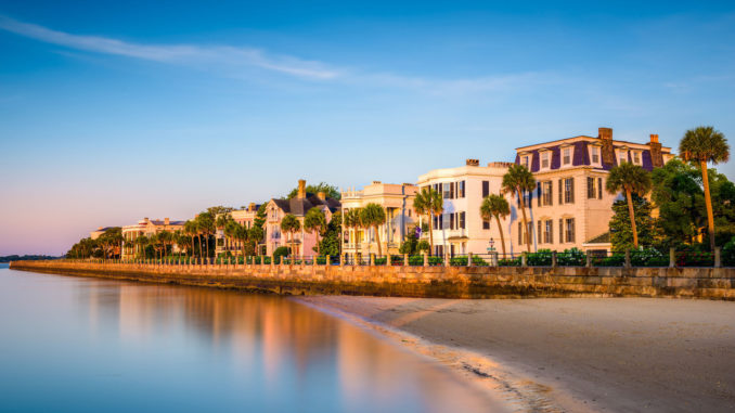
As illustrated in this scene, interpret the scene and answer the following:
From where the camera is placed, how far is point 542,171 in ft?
178

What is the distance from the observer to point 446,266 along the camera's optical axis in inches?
1583

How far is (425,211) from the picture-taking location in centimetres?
6028

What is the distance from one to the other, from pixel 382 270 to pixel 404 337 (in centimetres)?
2084

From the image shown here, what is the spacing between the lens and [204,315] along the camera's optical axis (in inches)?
1558

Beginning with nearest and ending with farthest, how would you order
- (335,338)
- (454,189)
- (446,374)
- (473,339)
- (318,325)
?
(446,374) → (473,339) → (335,338) → (318,325) → (454,189)

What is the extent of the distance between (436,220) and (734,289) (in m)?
37.4

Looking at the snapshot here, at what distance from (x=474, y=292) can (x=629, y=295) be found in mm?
10093

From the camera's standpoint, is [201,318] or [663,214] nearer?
[201,318]

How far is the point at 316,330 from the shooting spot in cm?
2936

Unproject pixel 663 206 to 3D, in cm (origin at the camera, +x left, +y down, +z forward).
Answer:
(-2197, 0, 4531)

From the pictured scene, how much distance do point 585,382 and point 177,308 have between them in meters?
38.2

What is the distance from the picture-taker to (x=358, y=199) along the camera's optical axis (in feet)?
261

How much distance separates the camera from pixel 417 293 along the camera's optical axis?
41.3 metres

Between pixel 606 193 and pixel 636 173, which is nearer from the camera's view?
pixel 636 173

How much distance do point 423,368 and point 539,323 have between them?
6.98 meters

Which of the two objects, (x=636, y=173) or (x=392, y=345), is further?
(x=636, y=173)

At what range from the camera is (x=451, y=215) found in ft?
197

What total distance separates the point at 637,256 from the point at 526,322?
11.9m

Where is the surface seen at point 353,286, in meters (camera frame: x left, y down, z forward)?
(1.05, 6.24, 47.59)

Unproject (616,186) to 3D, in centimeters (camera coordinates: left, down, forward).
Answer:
(-1724, -135, 4238)

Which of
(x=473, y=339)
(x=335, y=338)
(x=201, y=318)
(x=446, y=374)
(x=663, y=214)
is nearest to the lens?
(x=446, y=374)

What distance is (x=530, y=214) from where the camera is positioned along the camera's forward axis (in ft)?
181
